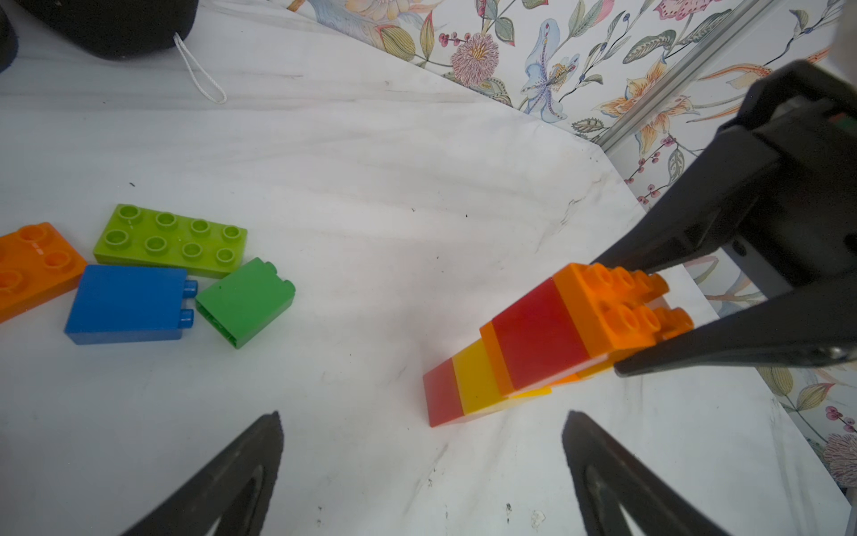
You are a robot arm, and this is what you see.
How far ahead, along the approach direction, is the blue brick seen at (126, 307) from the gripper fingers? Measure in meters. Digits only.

0.053

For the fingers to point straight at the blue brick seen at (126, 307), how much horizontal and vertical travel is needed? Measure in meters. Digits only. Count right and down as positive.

(-0.138, -0.007)

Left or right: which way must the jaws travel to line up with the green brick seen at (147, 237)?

left

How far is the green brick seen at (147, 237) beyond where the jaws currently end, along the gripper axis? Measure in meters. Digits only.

0.089

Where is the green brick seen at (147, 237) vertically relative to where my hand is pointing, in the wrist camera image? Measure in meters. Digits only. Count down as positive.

-0.025

